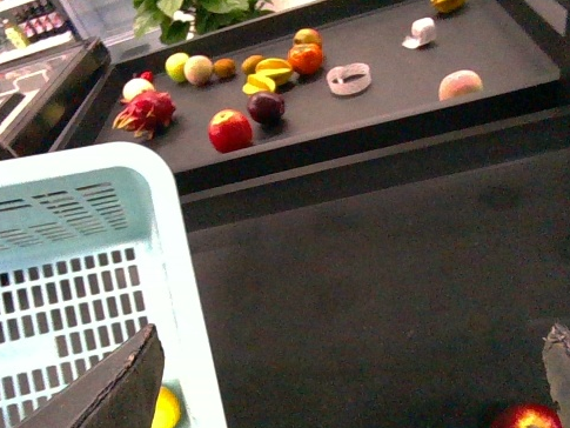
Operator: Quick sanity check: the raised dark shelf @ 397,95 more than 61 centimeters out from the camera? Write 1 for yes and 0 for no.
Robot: 1
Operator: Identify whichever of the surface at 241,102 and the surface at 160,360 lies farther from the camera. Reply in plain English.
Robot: The surface at 241,102 is further away.
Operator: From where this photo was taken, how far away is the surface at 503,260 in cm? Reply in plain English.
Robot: Approximately 62.5 centimeters.
